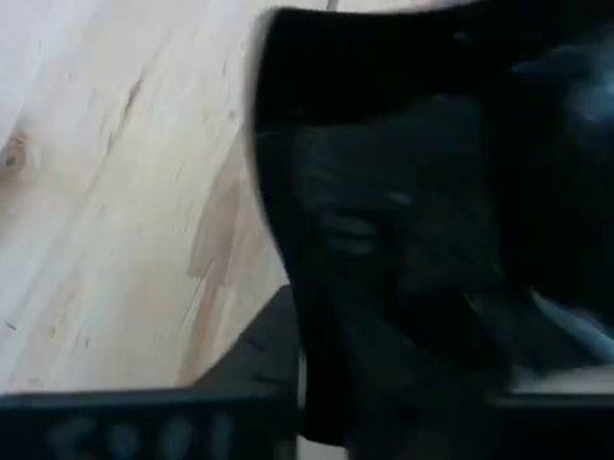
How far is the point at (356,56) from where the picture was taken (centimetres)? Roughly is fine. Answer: 14 centimetres
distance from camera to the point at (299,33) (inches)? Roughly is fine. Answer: 6 inches
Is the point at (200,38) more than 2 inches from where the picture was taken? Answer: Yes
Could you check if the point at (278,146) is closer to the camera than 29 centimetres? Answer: Yes
